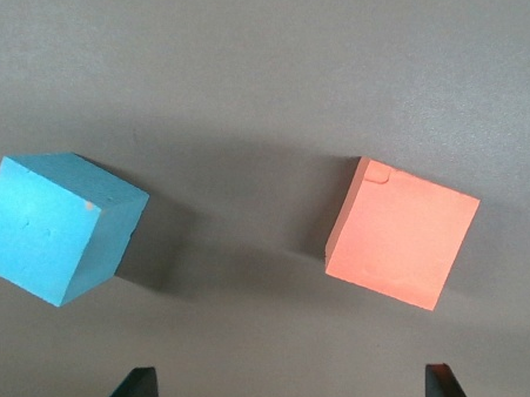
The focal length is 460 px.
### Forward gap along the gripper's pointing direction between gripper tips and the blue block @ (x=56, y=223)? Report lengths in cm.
8 cm

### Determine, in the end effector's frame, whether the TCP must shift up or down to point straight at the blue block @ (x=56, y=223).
up

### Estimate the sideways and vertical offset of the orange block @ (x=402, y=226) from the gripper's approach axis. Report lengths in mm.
51 mm right, then 42 mm up

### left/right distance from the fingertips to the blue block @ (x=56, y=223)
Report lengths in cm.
13 cm left

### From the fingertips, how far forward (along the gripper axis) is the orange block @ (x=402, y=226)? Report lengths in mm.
67 mm

